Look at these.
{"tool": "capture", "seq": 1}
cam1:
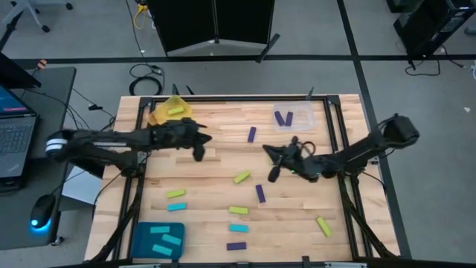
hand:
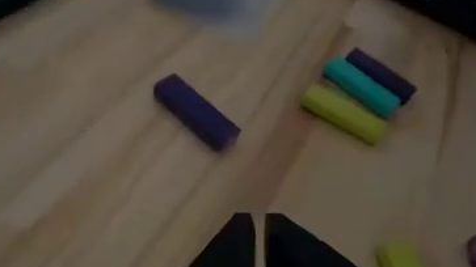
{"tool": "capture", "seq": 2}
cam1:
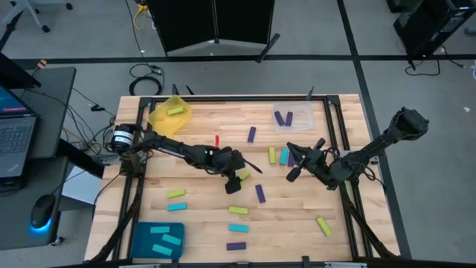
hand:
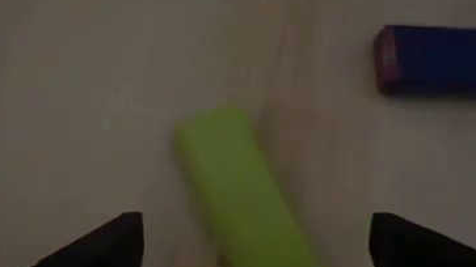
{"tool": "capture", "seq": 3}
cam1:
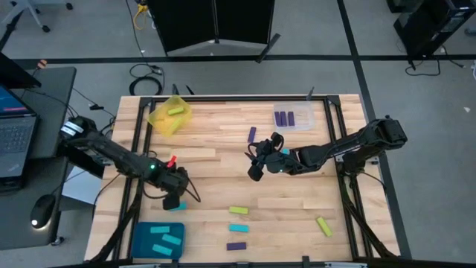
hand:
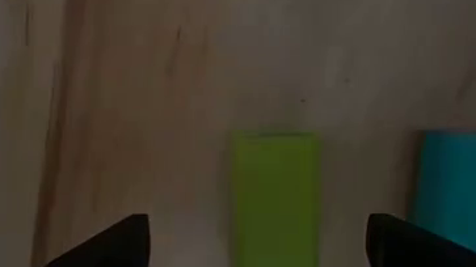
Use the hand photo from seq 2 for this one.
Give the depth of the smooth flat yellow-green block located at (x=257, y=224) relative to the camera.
13.0 cm.
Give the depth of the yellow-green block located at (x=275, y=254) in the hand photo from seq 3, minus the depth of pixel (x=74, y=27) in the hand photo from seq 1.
-25.7 cm.
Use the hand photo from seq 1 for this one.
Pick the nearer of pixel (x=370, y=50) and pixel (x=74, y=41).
Pixel (x=74, y=41).
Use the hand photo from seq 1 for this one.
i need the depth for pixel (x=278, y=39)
45.1 cm.
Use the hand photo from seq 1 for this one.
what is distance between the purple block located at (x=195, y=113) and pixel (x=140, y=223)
10.0 cm.
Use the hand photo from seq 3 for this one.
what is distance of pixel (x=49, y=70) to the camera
12.1 cm.
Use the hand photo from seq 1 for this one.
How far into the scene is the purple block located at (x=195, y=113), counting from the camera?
33.1 cm.
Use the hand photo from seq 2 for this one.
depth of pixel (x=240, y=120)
13.9 cm.
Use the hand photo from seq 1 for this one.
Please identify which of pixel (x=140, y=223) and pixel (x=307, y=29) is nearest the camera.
Pixel (x=140, y=223).
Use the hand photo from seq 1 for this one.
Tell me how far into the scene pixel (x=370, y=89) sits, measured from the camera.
41.4 cm.
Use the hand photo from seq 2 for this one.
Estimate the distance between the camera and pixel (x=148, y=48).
15.6 cm.
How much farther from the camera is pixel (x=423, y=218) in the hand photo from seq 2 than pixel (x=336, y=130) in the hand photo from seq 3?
2.0 cm.
